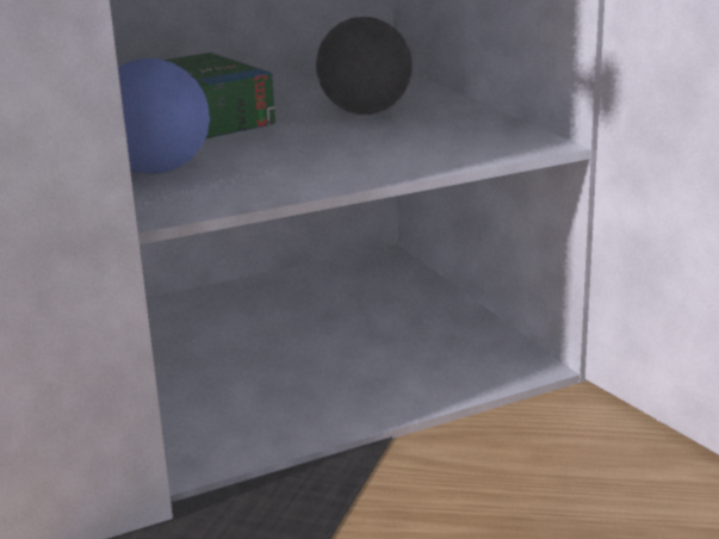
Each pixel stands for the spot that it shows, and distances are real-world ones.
The vector from the spot at (419, 258) to the spot at (240, 353) has a length of 17.9 centimeters.
The image puts the ball located at (161, 115) at a depth of 52.5 centimeters.
For the spot at (248, 441) versus the spot at (389, 268), closer to the camera is the spot at (248, 441).
In camera coordinates, the spot at (240, 353) has a depth of 67.0 centimeters.
In camera coordinates, the spot at (6, 212) has a depth of 44.0 centimeters.
When the spot at (143, 189) and the spot at (419, 258) are compared by camera distance, the farther is the spot at (419, 258).
The spot at (528, 110) is at a depth of 62.2 centimeters.
Measured in 3D, the distance from the ball located at (161, 115) to the spot at (389, 268) is 28.9 centimeters.
